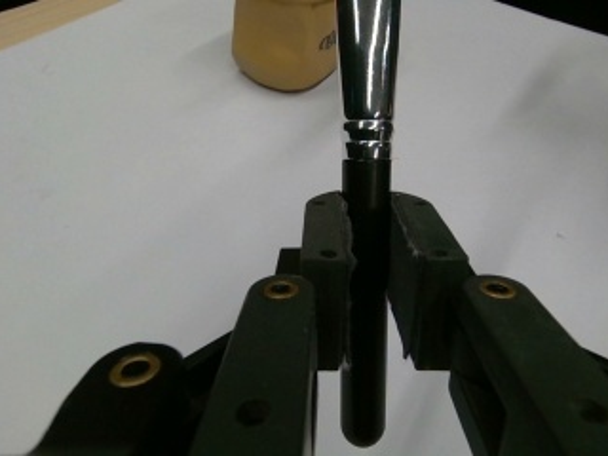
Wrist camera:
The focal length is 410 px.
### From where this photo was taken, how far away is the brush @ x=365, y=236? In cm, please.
9.2 cm

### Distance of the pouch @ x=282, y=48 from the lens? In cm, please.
26.2 cm

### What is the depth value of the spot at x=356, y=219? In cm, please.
9.1 cm

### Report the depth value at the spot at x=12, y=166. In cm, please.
23.3 cm

